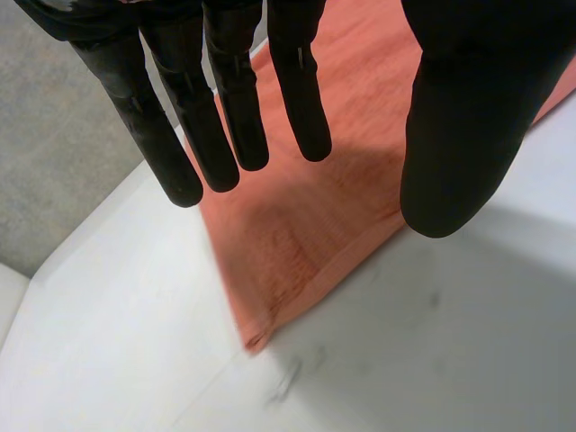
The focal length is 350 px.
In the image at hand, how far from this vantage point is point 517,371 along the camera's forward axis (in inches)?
3.25

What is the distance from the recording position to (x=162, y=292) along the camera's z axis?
0.219m

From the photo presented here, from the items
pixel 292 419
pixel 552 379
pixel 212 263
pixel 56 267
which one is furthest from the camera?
pixel 56 267

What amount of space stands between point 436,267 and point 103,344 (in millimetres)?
212

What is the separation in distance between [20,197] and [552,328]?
0.674 m

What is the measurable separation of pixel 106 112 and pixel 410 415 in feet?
2.035

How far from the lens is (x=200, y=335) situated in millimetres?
166

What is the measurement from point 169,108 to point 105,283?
15.49 inches

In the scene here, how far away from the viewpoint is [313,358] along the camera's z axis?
119mm

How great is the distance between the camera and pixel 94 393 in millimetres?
194

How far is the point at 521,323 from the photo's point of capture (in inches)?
3.50

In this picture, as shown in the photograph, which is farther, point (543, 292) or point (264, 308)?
point (264, 308)

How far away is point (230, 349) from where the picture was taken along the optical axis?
0.146 meters

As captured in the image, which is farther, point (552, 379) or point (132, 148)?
point (132, 148)

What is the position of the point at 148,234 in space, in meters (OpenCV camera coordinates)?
(-0.122, 0.013, 0.307)

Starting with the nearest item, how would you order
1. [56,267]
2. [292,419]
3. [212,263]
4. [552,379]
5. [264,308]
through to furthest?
[552,379]
[292,419]
[264,308]
[212,263]
[56,267]

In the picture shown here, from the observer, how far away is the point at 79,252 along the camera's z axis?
442 mm

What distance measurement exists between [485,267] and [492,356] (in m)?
0.027

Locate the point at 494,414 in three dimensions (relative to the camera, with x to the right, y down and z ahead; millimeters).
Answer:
(47, 45, 80)

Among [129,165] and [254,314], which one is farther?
[129,165]

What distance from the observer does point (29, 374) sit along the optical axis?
0.280m

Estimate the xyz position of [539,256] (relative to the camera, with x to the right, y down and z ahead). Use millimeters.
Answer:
(69, 10, 97)
